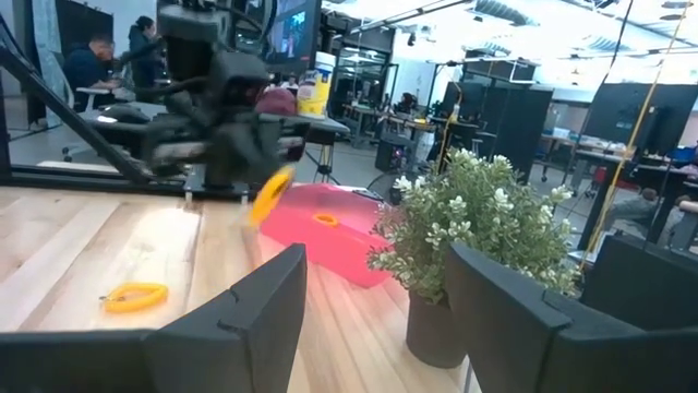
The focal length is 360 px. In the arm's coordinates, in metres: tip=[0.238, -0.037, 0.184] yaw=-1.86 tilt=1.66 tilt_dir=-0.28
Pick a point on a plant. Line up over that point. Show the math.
Plant: pixel (474, 236)
Where the gripper would land: below the image
Offset right in the image: about 0.098 m
Offset up in the image: about 0.157 m
Image right, in the arm's axes = (cos(yaw), sin(yaw)) = (cos(-1.86), sin(-1.86)) = (-0.285, -0.958)
Image up, in the arm's axes = (-sin(yaw), cos(yaw)) = (0.958, -0.285)
Move = offset right * image right + offset up * image up = 0.098 * (-0.285, -0.958) + 0.157 * (0.958, -0.285) = (0.122, -0.139) m
Goal = tip + move = (0.238, -0.037) + (0.122, -0.139) = (0.360, -0.176) m
Length of the move = sqrt(0.122^2 + (-0.139)^2) = 0.185 m
Lined up already (within 0.02 m)? 0.185 >= 0.02, so no
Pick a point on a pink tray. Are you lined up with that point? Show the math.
Pink tray: pixel (326, 246)
Where the gripper would land: below the image
Offset right in the image: about -0.008 m
Offset up in the image: about 0.385 m
Image right, in the arm's axes = (cos(yaw), sin(yaw)) = (cos(-1.86), sin(-1.86)) = (-0.285, -0.958)
Image up, in the arm's axes = (-sin(yaw), cos(yaw)) = (0.958, -0.285)
Move = offset right * image right + offset up * image up = -0.008 * (-0.285, -0.958) + 0.385 * (0.958, -0.285) = (0.371, -0.102) m
Goal = tip + move = (0.238, -0.037) + (0.371, -0.102) = (0.609, -0.139) m
Length of the move = sqrt(0.371^2 + (-0.102)^2) = 0.385 m
Lined up (within 0.02 m)? 0.385 >= 0.02, so no
